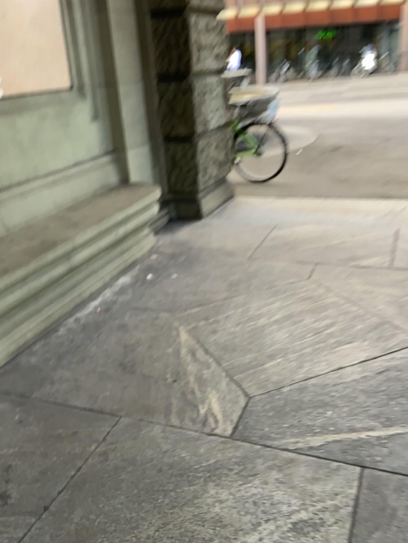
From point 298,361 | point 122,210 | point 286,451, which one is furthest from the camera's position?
point 122,210

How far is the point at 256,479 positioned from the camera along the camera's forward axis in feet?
6.24

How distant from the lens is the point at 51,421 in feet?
7.43

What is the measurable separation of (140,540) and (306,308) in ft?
5.71

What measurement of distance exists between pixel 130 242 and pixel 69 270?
768mm

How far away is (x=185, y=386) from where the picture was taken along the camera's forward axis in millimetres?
2456

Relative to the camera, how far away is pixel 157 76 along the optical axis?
182 inches

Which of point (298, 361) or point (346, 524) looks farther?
point (298, 361)

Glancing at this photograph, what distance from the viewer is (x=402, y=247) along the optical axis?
3.92 metres

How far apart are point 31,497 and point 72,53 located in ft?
9.66

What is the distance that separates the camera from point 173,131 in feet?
15.7

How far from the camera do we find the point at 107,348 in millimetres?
2807

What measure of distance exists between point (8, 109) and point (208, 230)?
6.26 ft

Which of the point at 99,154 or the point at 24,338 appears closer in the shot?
the point at 24,338

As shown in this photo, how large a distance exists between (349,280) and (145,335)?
1.37m

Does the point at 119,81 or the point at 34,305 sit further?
the point at 119,81

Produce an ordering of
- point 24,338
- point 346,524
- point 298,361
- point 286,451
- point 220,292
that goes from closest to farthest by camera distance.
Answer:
point 346,524, point 286,451, point 298,361, point 24,338, point 220,292

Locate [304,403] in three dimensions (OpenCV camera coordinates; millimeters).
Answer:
(424, 563, 2287)

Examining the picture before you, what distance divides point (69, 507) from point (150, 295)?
170cm

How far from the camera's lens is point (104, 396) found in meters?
2.41

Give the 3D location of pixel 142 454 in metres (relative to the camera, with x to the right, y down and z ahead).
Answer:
(-0.23, 0.70, 2.05)

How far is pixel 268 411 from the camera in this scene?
226cm

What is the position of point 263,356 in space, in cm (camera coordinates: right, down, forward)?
(29, 42, 266)
